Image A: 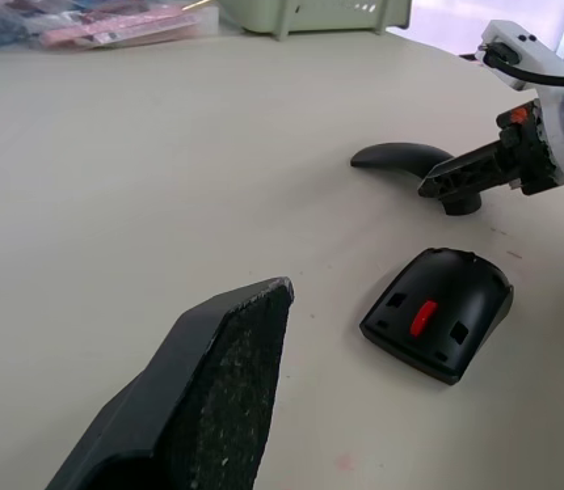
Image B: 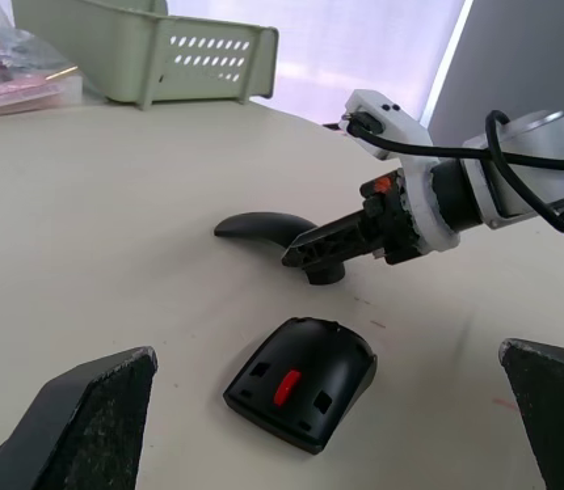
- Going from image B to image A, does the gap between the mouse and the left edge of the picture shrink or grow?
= grow
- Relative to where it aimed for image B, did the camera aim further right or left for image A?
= left
